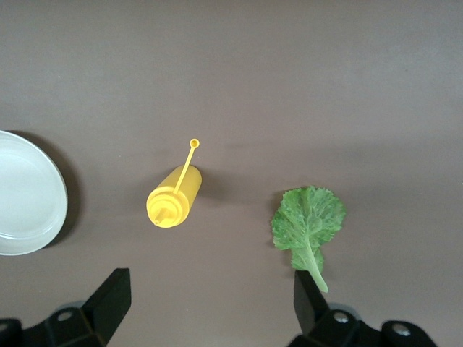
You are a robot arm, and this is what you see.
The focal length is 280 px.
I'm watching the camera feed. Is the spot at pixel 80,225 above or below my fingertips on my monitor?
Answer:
Above
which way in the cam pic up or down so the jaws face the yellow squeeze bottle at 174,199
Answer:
Up
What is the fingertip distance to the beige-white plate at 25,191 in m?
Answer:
About 0.423 meters
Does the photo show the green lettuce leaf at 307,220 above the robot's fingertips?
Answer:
Yes
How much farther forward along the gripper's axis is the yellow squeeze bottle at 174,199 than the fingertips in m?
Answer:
About 0.138 meters
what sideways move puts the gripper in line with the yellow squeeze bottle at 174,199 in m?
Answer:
Left: 0.050 meters
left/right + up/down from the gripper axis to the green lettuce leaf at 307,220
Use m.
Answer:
Right: 0.131 meters, down: 0.045 meters
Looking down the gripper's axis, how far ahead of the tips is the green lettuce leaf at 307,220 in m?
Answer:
About 0.273 meters
